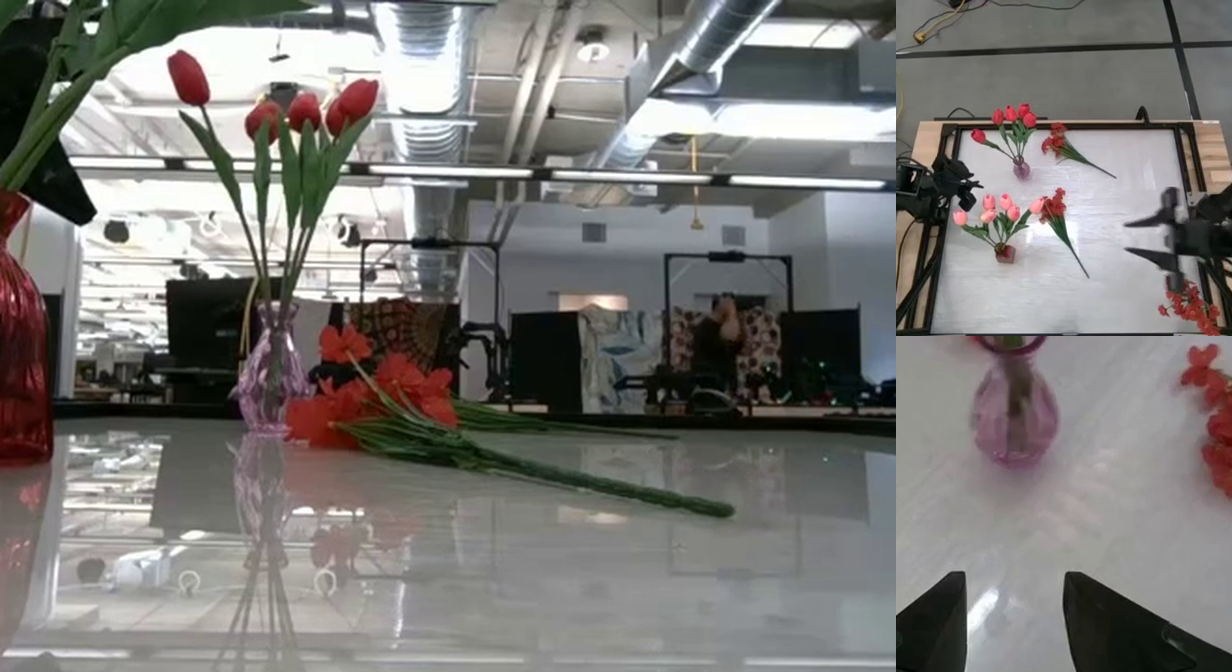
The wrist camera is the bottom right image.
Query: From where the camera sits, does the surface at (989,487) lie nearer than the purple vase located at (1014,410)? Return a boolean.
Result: False
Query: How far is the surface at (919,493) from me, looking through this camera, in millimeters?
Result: 287
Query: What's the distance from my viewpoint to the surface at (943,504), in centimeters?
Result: 28.6
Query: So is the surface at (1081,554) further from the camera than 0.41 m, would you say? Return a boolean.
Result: False
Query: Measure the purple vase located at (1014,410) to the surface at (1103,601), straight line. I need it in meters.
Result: 0.189
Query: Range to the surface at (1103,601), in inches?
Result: 3.5
